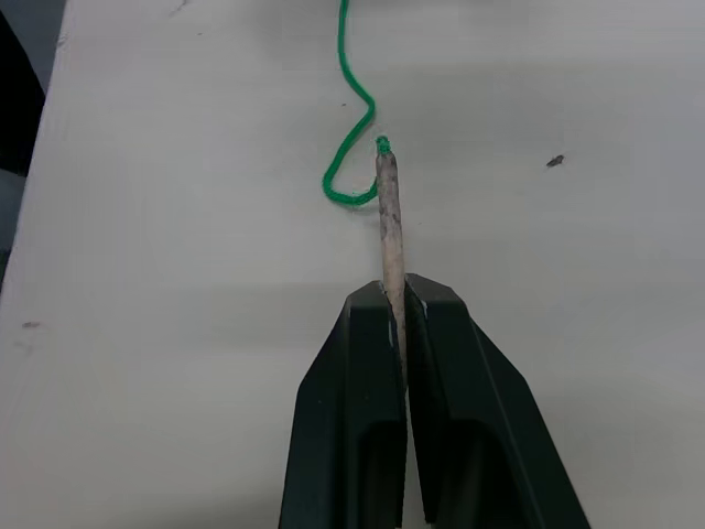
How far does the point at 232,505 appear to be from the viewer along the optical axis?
0.083 metres

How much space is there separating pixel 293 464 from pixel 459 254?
0.217ft

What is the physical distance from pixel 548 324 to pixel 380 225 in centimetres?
4.6

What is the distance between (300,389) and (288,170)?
2.77 inches

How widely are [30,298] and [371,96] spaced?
10.7 cm

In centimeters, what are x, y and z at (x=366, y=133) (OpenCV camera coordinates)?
(0.4, -3.7, 12.6)

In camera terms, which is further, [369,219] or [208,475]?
[369,219]

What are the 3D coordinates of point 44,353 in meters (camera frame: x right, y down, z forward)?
(-0.070, 0.021, 0.097)

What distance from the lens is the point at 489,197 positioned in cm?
11.5

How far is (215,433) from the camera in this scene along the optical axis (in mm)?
89

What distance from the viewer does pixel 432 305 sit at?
0.255 ft

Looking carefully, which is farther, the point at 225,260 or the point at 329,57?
the point at 329,57

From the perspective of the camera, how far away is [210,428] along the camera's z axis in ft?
0.293

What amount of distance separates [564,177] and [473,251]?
40mm

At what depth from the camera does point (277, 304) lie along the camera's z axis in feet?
0.333

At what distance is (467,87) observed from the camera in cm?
13.5

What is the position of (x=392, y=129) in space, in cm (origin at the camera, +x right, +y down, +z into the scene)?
(1.2, -3.9, 12.6)

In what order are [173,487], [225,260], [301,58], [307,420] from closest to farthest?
[307,420]
[173,487]
[225,260]
[301,58]

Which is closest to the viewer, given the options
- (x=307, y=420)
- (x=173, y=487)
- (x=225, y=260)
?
(x=307, y=420)

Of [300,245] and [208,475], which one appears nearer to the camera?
[208,475]

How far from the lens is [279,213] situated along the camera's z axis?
11.3 centimetres

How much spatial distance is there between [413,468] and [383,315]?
0.034 meters

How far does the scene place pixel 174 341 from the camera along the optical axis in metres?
0.098
